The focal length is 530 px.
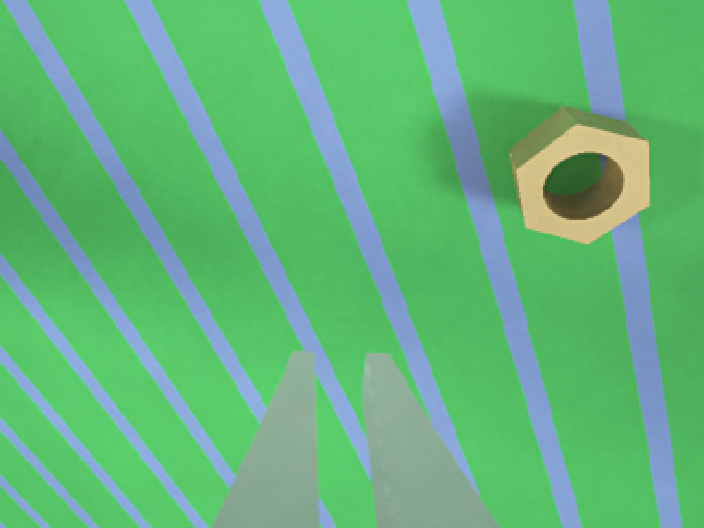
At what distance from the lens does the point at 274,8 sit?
15.3cm

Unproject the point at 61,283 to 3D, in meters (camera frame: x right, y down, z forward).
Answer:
(-0.126, 0.008, 0.220)

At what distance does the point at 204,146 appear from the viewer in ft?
0.586

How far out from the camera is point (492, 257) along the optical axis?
0.619ft

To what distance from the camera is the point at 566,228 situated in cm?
16.1

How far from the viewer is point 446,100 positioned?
0.162 metres

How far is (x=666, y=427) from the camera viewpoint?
0.720 ft

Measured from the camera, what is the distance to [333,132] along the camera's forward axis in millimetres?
171

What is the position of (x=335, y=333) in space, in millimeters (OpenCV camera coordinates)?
(-8, 28, 215)

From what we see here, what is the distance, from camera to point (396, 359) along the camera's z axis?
0.219 m

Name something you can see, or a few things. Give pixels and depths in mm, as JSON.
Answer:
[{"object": "nut", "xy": [595, 200], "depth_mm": 164}]
